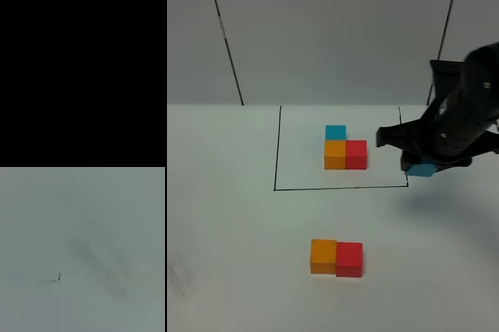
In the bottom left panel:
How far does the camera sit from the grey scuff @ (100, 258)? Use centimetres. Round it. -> approximately 38 centimetres
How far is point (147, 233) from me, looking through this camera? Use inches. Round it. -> approximately 15 inches
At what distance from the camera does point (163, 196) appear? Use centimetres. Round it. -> approximately 41 centimetres
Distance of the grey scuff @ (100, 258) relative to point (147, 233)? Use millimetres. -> approximately 53 millimetres
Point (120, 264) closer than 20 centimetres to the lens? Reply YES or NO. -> NO
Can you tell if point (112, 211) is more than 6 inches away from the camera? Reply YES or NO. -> YES
